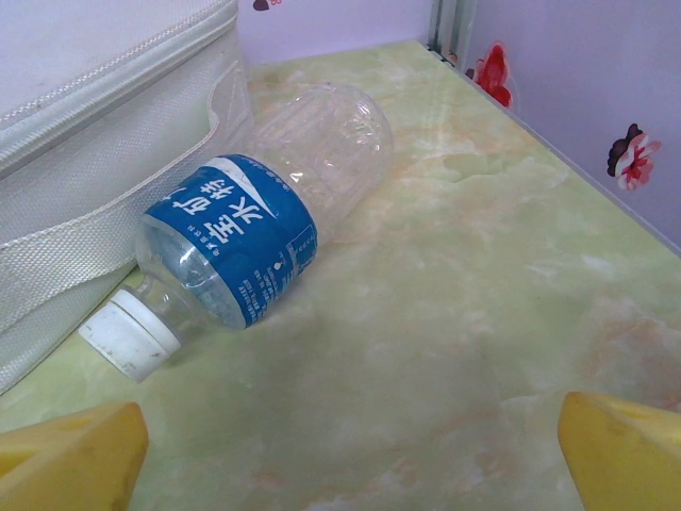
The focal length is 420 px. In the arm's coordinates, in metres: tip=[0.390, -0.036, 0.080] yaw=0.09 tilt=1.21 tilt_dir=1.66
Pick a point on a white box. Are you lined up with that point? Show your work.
White box: pixel (97, 128)
Going straight down, the gripper lands at: (356, 502)
Gap right in the picture ~ -0.100 m
Gap up in the picture ~ 0.116 m
Picture right, in the arm's axes = (cos(yaw), sin(yaw)) = (cos(0.09), sin(0.09)) = (0.996, 0.090)
Picture up, in the arm's axes = (-sin(yaw), cos(yaw)) = (-0.090, 0.996)
Move = gap right * picture right + gap up * picture up = -0.100 * (0.996, 0.090) + 0.116 * (-0.090, 0.996) = (-0.110, 0.107) m
Target = tip + move = (0.390, -0.036) + (-0.110, 0.107) = (0.280, 0.071) m
Length of the move = sqrt((-0.110)**2 + 0.107**2) = 0.153 m
Lined up (within 0.02 m)? 0.153 >= 0.02, so no
